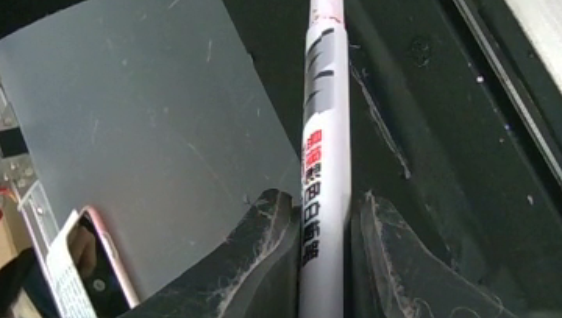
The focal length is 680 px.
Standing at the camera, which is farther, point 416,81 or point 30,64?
point 30,64

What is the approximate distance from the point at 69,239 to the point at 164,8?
0.935 feet

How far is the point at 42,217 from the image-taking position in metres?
0.727

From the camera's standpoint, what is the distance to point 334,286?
0.385ft

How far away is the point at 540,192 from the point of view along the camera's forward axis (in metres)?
0.287

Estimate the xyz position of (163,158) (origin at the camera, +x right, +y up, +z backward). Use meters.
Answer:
(-0.086, 0.001, -0.514)

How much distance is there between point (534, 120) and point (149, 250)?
0.361m

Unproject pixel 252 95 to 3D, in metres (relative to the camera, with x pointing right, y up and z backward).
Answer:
(-0.017, 0.039, -0.419)

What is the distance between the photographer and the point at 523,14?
274mm

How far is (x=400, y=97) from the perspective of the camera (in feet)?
1.095

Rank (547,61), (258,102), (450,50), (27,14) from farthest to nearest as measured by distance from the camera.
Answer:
(258,102) > (450,50) > (547,61) > (27,14)

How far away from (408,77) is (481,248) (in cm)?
8.9

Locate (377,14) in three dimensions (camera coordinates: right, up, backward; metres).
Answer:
(0.049, 0.073, -0.335)

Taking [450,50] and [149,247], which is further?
[149,247]

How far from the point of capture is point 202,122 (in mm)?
466

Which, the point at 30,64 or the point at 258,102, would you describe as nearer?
the point at 258,102

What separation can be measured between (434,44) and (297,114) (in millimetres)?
105

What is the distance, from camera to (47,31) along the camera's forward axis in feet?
2.055

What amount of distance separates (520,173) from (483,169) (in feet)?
0.063

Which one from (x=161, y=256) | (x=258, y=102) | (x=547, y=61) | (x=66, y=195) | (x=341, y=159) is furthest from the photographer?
(x=66, y=195)

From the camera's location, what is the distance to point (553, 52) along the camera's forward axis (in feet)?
0.877

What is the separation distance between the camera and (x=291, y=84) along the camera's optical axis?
1.280 ft

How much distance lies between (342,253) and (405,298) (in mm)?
39
